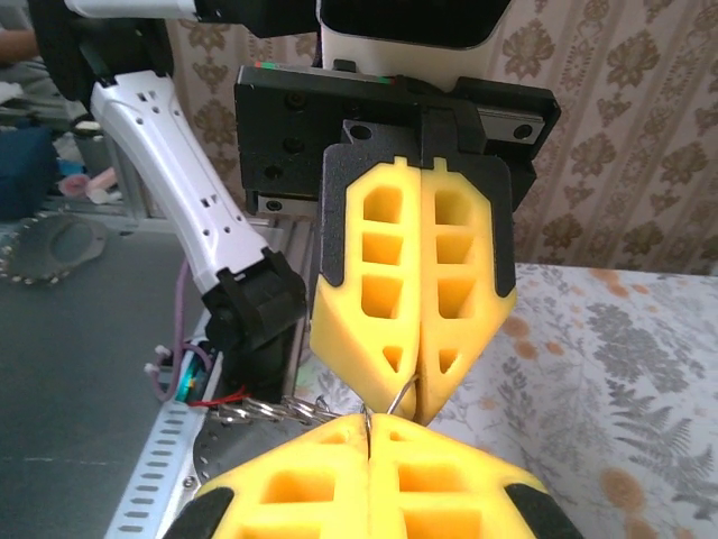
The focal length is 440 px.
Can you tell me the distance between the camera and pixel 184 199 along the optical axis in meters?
0.377

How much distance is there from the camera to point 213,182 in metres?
0.399

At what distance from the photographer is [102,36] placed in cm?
35.1

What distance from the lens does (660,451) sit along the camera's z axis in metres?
0.443

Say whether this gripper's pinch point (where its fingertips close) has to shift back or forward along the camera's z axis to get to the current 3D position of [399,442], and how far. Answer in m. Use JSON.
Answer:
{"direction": "back", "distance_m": 0.017}

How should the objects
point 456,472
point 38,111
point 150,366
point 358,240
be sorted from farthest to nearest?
point 38,111
point 150,366
point 358,240
point 456,472

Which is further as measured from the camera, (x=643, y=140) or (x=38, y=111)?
(x=38, y=111)

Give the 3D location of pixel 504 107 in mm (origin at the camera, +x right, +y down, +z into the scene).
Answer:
(47, -54, 144)

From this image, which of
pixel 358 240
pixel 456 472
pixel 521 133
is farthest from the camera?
pixel 521 133

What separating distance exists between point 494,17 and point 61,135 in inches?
41.95

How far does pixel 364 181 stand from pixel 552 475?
16.30 inches

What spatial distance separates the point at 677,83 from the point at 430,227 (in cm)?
67.6

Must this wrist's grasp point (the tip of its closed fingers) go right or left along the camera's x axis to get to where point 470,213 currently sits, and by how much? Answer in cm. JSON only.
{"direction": "right", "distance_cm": 2.8}

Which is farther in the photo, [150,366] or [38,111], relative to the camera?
[38,111]

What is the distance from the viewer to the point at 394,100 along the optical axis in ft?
0.411

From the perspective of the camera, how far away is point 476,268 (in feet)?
0.374

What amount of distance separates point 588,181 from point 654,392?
1.097 ft

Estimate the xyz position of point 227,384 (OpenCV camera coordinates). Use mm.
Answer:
(-142, 121, 458)

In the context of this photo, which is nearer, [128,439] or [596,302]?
[128,439]

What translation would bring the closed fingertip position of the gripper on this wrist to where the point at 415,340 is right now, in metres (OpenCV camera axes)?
(0.012, -0.019, 0.011)

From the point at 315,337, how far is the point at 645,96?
0.685 metres

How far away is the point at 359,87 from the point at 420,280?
6.0 cm

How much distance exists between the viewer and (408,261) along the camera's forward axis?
0.361 ft

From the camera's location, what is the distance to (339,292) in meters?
0.105

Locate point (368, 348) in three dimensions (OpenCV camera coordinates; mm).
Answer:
(1, 19, 103)

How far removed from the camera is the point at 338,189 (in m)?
0.113

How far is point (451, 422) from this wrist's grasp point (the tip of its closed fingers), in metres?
0.393
